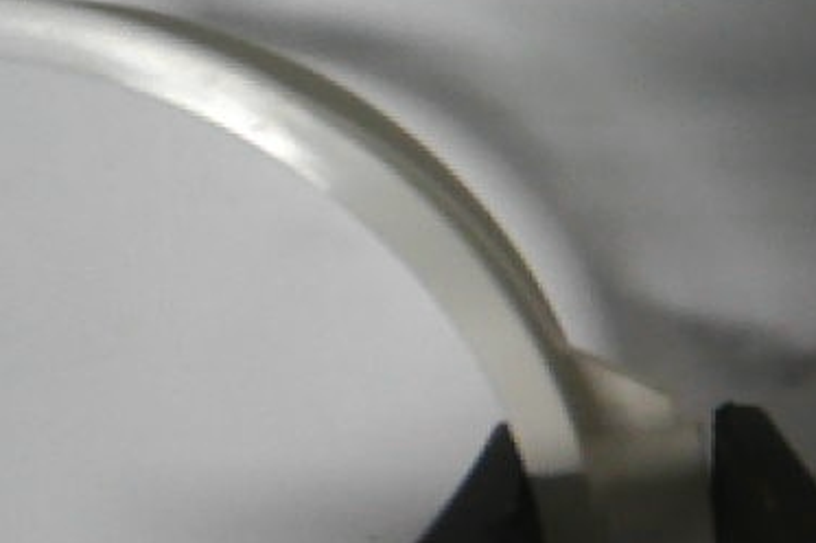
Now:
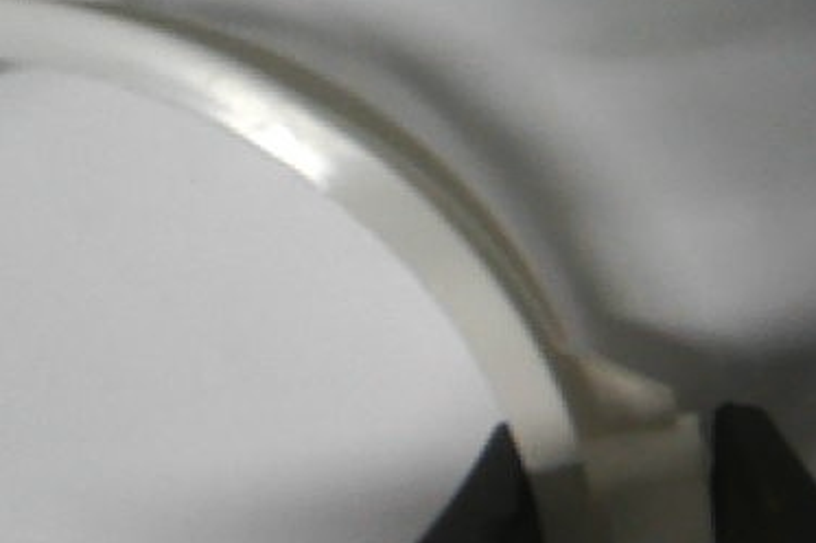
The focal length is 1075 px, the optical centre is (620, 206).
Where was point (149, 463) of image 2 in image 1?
[17, 429]
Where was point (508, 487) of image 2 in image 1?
on the gripper
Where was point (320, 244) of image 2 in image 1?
[207, 254]
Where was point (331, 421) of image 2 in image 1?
[192, 416]
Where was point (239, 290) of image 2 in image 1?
[125, 284]
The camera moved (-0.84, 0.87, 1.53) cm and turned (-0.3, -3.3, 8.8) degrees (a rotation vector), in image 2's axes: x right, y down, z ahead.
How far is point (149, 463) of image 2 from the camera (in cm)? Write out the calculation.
Same point in image 1: (17, 429)
Lens distortion: small
With the camera's turn undone = (17, 429) rotated by (0.3, 3.3, -8.8) degrees = (135, 499)
Parallax in y = 499 - 463 = 36 px
Pixels from centre = 499 - 206 = 293 px
Depth = (focal length * move down - pixels from centre * move ahead) / parallax = (1075 * 0.87 - 293 * 1.53) / 36 = (935.25 - 448.29) / 36 = 486.96 / 36 = 13.5 cm
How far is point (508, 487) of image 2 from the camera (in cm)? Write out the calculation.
Same point in image 1: it moves with the camera, so can't triangulate
Depth by eye ~ 9.6 cm
